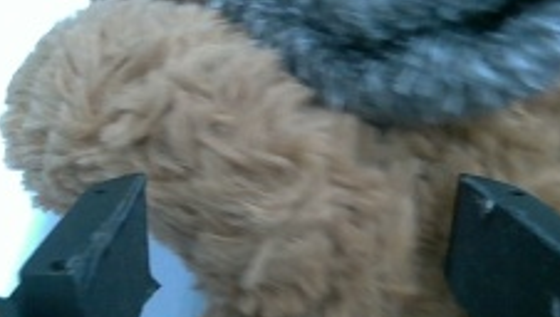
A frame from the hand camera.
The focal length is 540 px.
| estimated depth of the teddy bear @ (x=323, y=226) | 91 millimetres |
| distance from camera to point (x=546, y=16) | 96 millimetres |
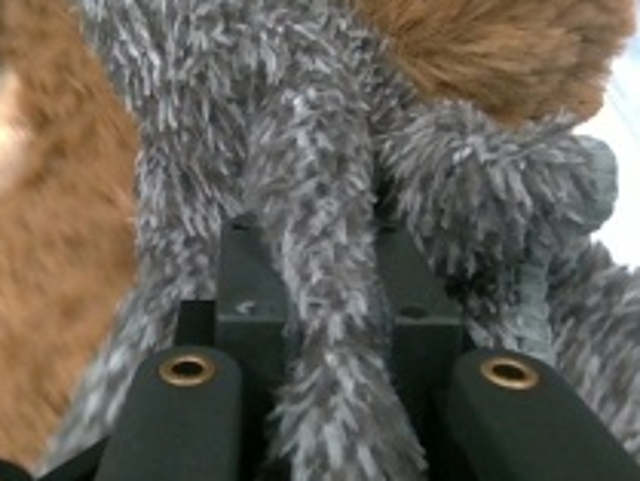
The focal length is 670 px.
| estimated depth of the grey furry cloth @ (x=313, y=246) | 82 millimetres |
| distance from camera to point (x=215, y=418) | 62 millimetres |
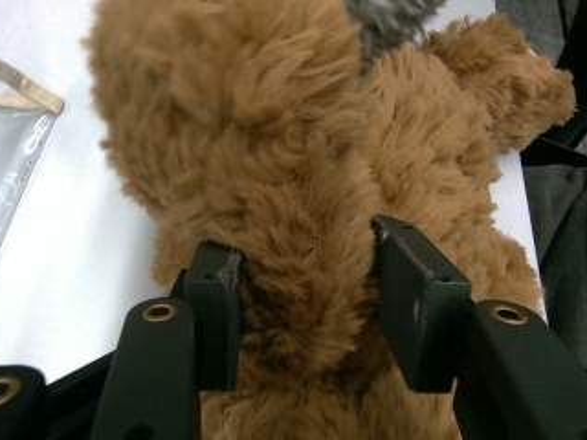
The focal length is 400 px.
| estimated depth of the bear @ (x=298, y=138) | 88 millimetres |
| distance from camera to point (x=70, y=145) | 235 millimetres |
